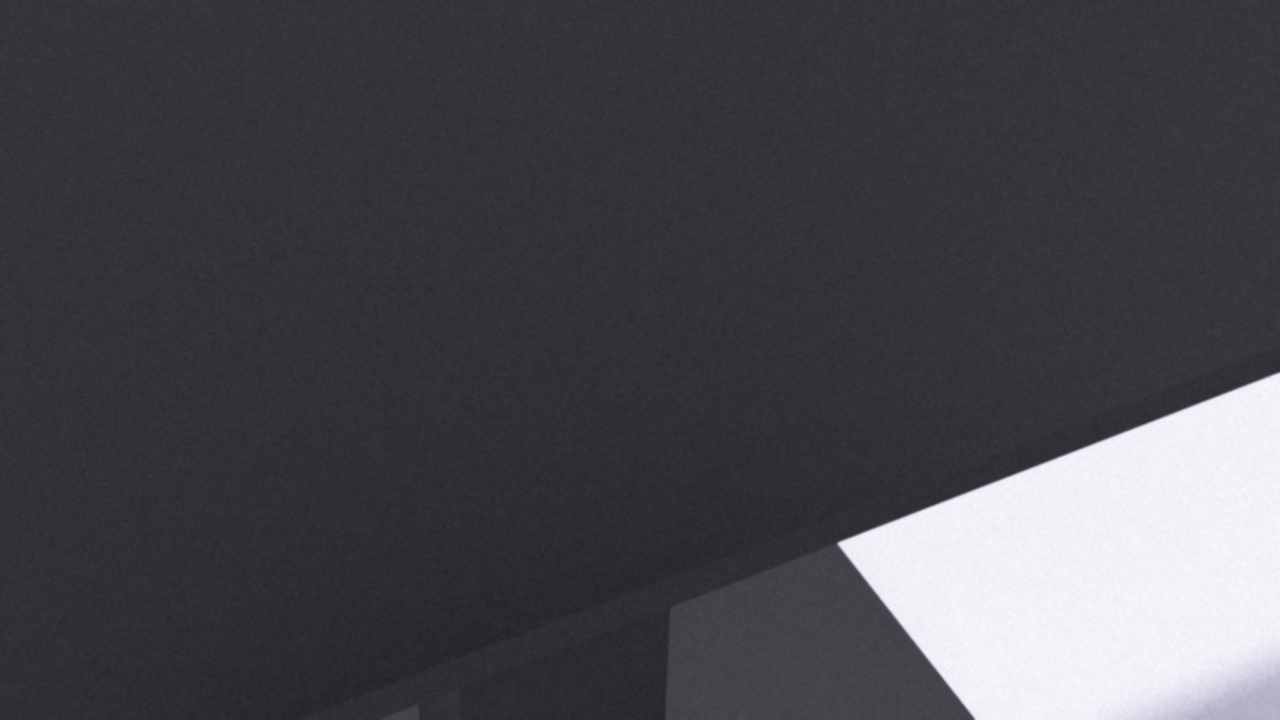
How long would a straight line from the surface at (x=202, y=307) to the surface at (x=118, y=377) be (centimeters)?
2.0cm

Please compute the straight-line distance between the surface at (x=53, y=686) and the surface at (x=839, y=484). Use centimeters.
18.7cm

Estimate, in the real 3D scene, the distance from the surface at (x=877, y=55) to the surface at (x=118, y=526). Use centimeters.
17.5cm

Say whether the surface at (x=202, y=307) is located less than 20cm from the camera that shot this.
no

